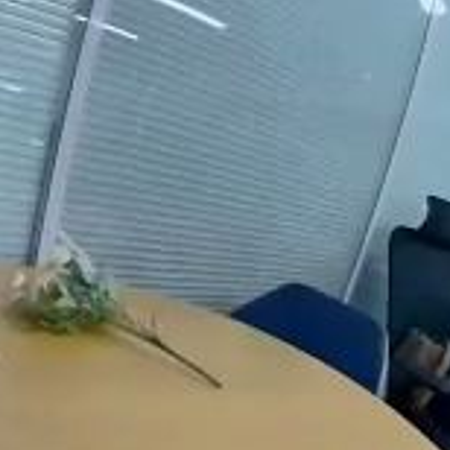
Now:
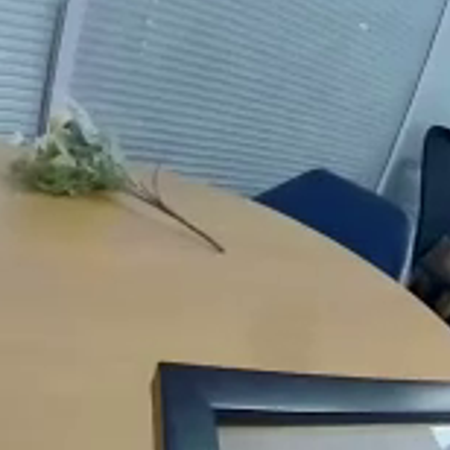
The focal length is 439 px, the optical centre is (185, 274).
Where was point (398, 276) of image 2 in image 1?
[377, 389]
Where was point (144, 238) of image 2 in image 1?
[145, 377]
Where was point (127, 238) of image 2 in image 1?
[128, 377]
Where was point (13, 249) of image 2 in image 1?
[27, 400]
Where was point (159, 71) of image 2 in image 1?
[145, 189]
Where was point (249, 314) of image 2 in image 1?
out of view
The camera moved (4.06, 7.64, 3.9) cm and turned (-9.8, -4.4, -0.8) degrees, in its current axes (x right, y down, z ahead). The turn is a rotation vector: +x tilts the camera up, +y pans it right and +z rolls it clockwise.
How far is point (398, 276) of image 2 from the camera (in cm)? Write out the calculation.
In image 1: (377, 389)
Lens distortion: too large to triangulate
Estimated depth ≈ 75.3 cm
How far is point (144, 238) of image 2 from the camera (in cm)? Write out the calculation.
In image 1: (145, 377)
Lens distortion: small
Corrected for the turn = (145, 377) rotated by (9.8, 4.4, 0.8) degrees = (179, 300)
Disparity in y = 300 − 238 = 62 px
Pixels from centre = 300 − 274 = 26 px
Depth = (focal length × move down − pixels from centre × move ahead) ÷ disparity = (439 × 7.64 − 26 × 3.9) ÷ 62 = (3353.96 − 101.4) ÷ 62 = 3252.56 ÷ 62 = 52.5 cm
